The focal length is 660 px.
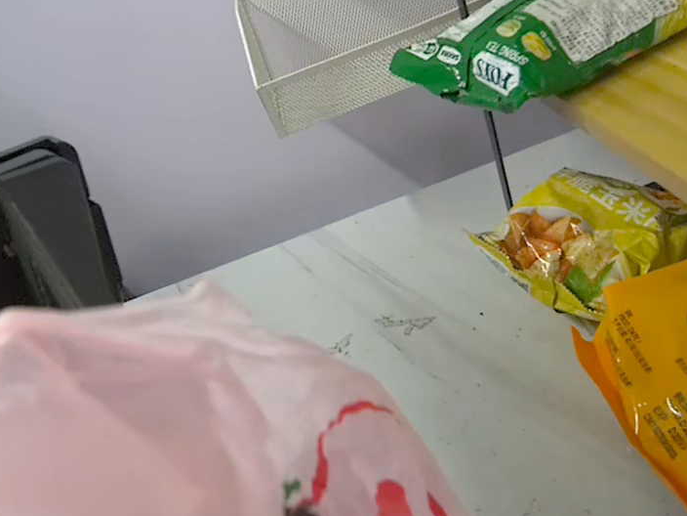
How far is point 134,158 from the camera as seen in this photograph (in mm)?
661

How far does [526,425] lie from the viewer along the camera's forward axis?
425 mm

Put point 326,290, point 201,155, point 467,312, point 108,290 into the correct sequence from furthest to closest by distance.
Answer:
point 201,155
point 326,290
point 467,312
point 108,290

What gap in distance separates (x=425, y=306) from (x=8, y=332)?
0.474 metres

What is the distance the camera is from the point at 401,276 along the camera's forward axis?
57.3 centimetres

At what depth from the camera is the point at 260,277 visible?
0.642 meters

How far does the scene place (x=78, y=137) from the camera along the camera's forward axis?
2.103 ft

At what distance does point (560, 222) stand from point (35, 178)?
37.1 cm

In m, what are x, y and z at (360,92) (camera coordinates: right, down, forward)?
(0.011, -0.124, 0.514)

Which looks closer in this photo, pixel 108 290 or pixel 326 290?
pixel 108 290

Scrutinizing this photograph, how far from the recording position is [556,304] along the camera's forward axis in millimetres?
447

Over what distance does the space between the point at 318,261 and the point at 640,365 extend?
1.087 feet

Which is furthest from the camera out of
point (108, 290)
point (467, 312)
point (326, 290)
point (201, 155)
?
point (201, 155)

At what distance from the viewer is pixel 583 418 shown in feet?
1.368

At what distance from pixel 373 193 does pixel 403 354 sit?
0.245 m

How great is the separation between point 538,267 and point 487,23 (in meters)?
0.160

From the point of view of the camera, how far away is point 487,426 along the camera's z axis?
43.3 centimetres

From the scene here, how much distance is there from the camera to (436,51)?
0.400m

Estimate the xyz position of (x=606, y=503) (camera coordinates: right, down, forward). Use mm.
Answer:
(133, 116, 375)

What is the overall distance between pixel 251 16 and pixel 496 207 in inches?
10.82

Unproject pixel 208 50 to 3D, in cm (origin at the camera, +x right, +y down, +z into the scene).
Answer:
(-13.4, -19.0, 61.3)

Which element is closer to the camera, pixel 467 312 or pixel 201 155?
pixel 467 312
